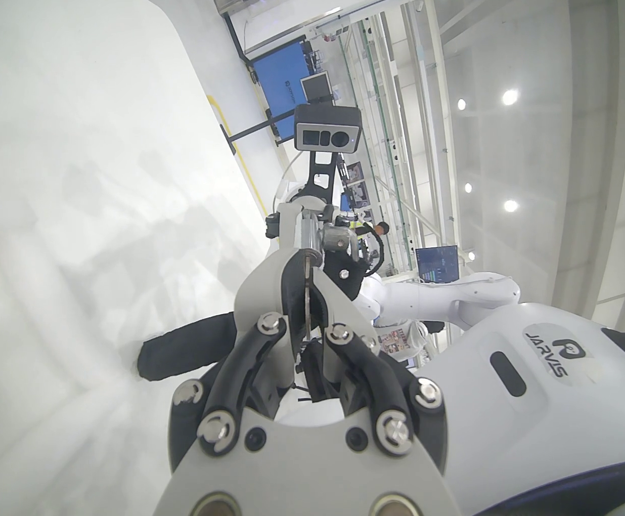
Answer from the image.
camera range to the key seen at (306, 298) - 12 cm.
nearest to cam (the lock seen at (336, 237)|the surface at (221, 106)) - The lock seen at (336, 237).
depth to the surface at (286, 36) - 315 cm.
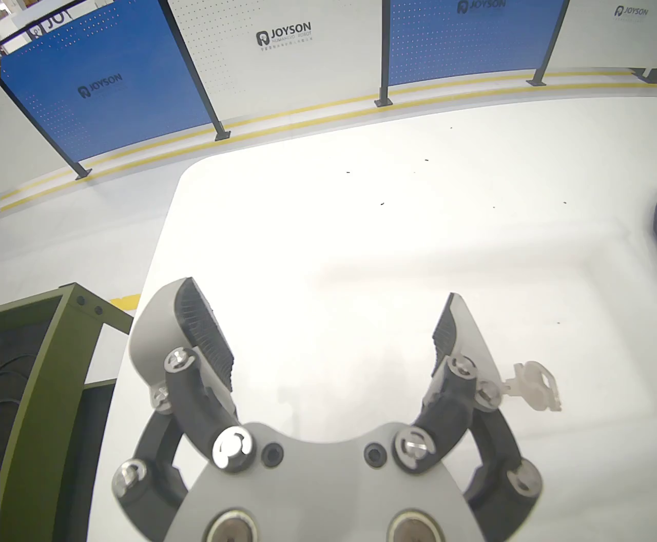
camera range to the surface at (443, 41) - 181 cm.
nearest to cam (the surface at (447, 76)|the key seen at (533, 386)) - The key seen at (533, 386).
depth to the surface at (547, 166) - 28 cm.
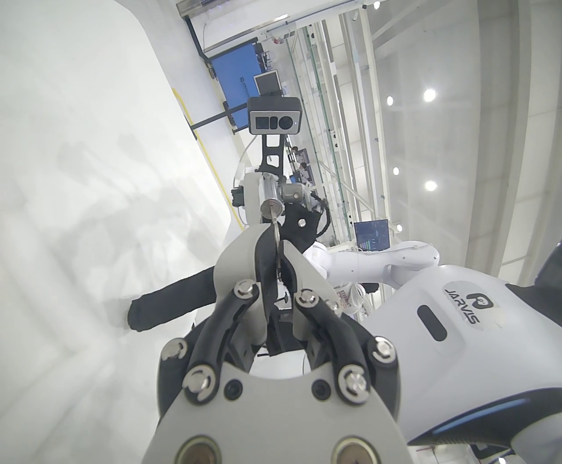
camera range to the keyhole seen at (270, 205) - 16 cm.
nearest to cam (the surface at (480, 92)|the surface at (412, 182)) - The surface at (480, 92).
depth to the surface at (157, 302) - 24 cm.
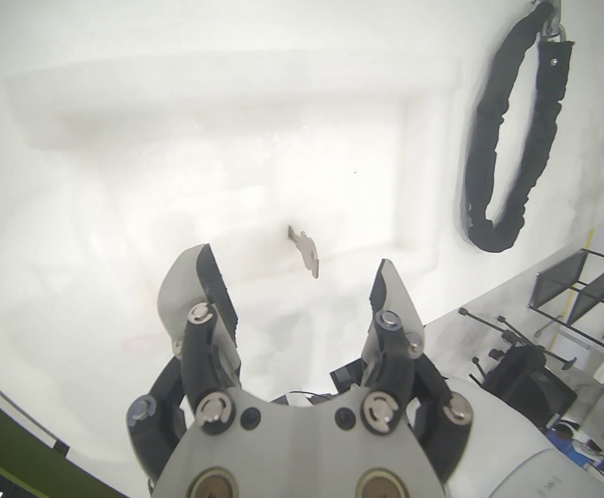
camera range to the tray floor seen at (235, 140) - 15 cm.
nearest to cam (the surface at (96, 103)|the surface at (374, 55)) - The surface at (96, 103).
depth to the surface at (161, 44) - 13 cm.
